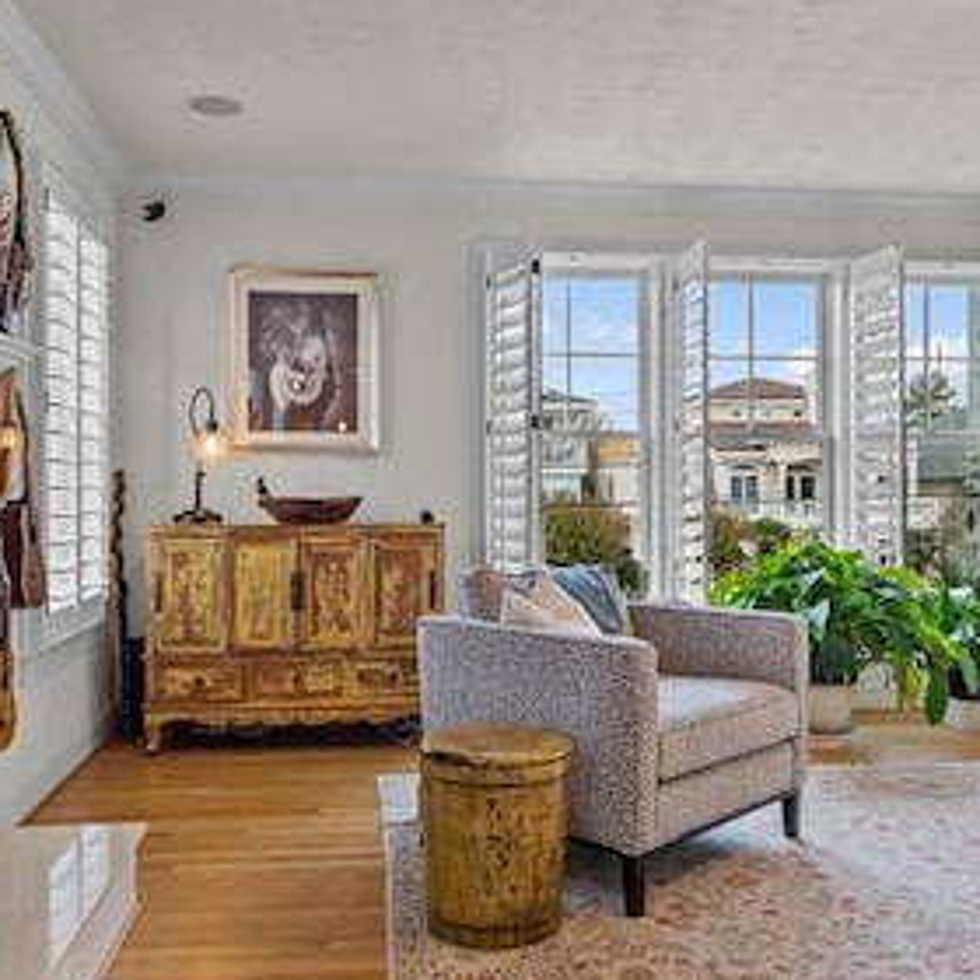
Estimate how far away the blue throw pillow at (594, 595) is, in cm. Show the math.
Opposite edges: (560, 565), (626, 634)
Actual span ≈ 31.4 cm
Apparent span = sqrt((626 - 560)^2 + (634 - 565)^2) = 95 px
Focal length ≈ 1050 px
Distance = focal length * actual span / apparent span = 1050 * 31.4 / 95 = 347.1 cm
